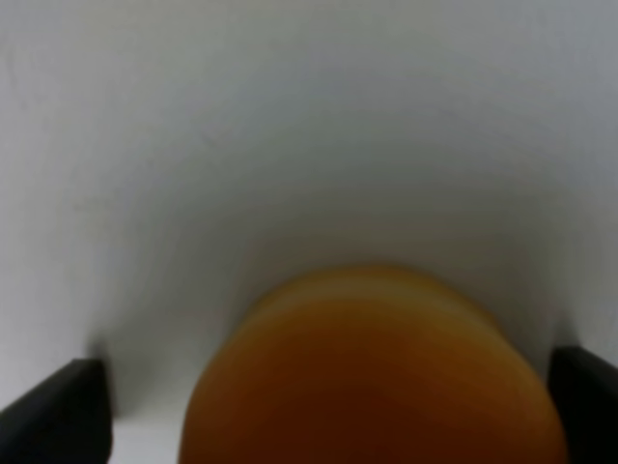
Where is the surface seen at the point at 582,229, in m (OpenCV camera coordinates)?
(0.056, -0.001, 0.120)

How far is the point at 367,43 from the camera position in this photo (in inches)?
4.24

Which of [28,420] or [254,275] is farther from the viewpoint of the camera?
[254,275]

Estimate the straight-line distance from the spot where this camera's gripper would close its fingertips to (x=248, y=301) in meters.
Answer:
0.025

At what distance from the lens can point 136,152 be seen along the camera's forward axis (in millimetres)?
114

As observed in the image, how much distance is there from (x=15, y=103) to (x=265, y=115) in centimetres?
4.7

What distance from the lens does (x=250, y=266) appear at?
0.122 m

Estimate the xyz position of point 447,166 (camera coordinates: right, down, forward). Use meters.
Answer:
(0.028, -0.014, 0.115)

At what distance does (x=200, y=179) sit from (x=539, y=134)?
0.219ft

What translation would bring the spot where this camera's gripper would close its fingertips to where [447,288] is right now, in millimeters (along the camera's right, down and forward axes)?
(25, -20, 1)

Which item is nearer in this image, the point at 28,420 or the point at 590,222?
the point at 28,420

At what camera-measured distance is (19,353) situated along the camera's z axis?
12.9 cm

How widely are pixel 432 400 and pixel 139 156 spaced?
71 millimetres

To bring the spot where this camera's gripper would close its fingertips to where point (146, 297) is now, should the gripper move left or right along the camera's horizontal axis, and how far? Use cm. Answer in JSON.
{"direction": "left", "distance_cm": 3.9}

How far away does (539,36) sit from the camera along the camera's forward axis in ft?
0.352

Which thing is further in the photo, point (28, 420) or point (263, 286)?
point (263, 286)

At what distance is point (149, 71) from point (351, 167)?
1.66 inches

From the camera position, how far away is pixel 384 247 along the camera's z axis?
12.1 cm

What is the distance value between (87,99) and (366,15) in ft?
0.178

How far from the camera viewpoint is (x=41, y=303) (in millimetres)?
125

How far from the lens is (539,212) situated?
0.119m

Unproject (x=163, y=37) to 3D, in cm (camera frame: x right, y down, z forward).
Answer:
(-2.6, -3.6, 10.7)

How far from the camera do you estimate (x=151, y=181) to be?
11.6 cm
